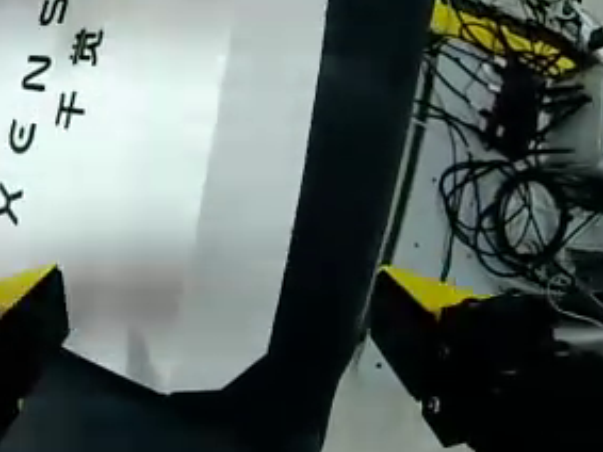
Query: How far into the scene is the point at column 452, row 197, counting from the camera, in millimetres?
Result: 958 mm
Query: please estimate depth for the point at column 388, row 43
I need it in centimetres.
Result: 23.3 cm
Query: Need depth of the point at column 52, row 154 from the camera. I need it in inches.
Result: 5.8 in
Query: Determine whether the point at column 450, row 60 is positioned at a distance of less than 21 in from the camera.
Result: no
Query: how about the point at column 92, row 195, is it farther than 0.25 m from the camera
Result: no
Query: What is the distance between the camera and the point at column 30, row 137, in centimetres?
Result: 15.1 cm
